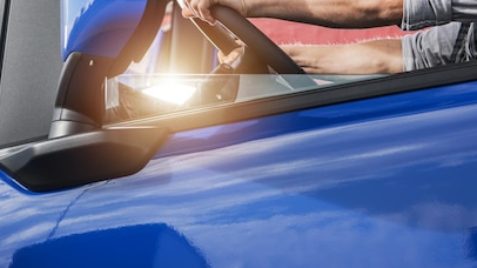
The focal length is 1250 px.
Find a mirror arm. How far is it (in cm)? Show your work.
Pixel: (80, 95)
Edges: (68, 134), (92, 55)
Span in pixels = sqrt((92 - 68)^2 + (134 - 55)^2) = 83 px
Physical span ≈ 12.4 cm
Depth = focal length * physical span / span in pixels = 1250 * 12.4 / 83 = 186.7 cm
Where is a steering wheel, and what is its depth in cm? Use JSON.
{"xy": [249, 40], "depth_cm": 237.8}
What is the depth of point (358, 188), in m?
1.825
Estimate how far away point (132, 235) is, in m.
1.837
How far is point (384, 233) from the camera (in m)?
1.798
